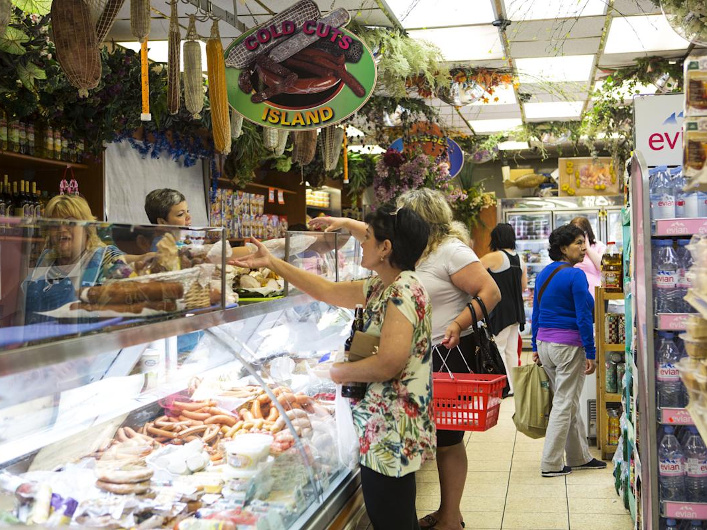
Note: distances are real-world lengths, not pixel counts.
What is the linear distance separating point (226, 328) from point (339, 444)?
950 millimetres

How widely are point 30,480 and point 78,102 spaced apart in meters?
3.34

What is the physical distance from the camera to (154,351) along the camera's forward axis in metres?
2.86

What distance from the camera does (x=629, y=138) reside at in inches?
308

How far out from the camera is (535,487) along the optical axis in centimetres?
516

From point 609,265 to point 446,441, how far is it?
2323mm

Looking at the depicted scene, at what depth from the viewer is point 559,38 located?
623 cm

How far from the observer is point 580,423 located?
18.0ft

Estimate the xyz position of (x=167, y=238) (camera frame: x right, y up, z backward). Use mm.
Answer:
(-609, 88, -2413)

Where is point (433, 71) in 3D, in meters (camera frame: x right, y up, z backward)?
(0.72, 1.75, -6.59)

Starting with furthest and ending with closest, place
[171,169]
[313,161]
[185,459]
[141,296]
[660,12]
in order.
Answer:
[313,161]
[171,169]
[660,12]
[185,459]
[141,296]

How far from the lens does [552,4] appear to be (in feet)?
17.7

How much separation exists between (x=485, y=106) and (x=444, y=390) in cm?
640

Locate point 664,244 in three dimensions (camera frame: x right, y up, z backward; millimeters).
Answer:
(1436, 96, -3346)

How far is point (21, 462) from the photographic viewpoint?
2244 mm

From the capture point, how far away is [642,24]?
607 cm

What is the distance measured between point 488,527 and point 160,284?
2.91m

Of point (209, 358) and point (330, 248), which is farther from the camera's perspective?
point (330, 248)

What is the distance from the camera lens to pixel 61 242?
2.06m

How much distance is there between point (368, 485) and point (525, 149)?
11.4m

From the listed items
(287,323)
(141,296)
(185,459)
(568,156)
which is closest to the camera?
(141,296)

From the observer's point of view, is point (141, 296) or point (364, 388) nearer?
point (141, 296)

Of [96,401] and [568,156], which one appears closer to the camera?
[96,401]
